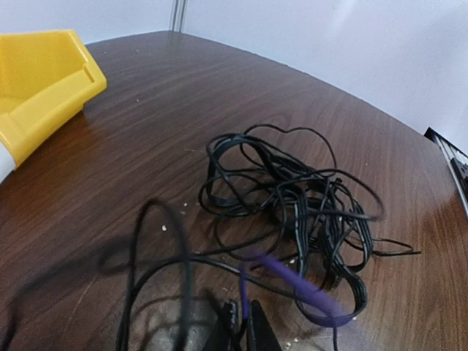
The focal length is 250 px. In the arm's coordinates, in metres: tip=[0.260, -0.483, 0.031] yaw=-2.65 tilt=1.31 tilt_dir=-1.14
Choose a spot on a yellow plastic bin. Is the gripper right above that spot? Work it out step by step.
Yellow plastic bin: at (51, 74)
Going straight down, the gripper lands at: (235, 321)
Error right in the picture ≈ -0.197 m
Error up in the picture ≈ 0.162 m
Picture right, in the arm's axes = (cos(yaw), sin(yaw)) = (cos(-2.65), sin(-2.65)) = (-0.882, -0.472)
Picture up, in the arm's axes = (-sin(yaw), cos(yaw)) = (0.472, -0.882)
Move = error right × picture right + error up × picture up = -0.197 × (-0.882, -0.472) + 0.162 × (0.472, -0.882) = (0.250, -0.050) m
Target = tip + move = (0.260, -0.483) + (0.250, -0.050) = (0.510, -0.533) m
Length of the move = √(0.250² + (-0.050)²) = 0.255 m
Lined up (within 0.02 m)? 0.255 ≥ 0.02, so no
